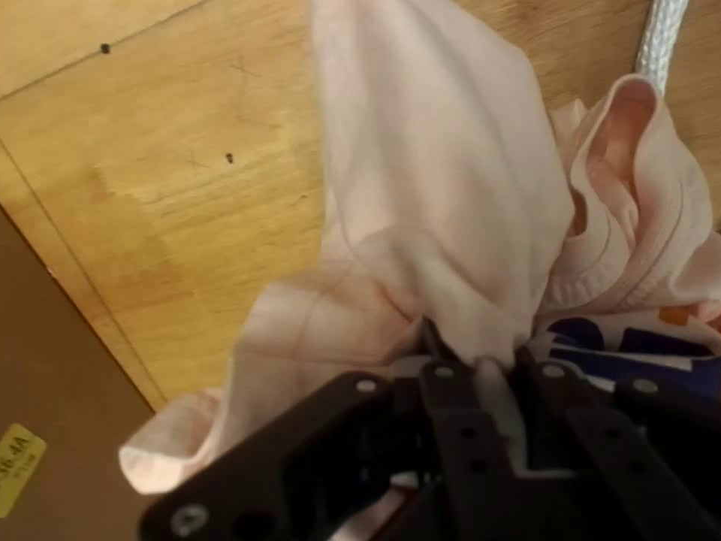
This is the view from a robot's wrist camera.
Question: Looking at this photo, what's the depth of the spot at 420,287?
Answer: ~0.149 m

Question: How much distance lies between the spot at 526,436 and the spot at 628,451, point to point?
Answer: ~0.039 m

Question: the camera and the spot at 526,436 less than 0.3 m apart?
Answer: yep

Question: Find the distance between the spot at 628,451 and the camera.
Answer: ~0.092 m

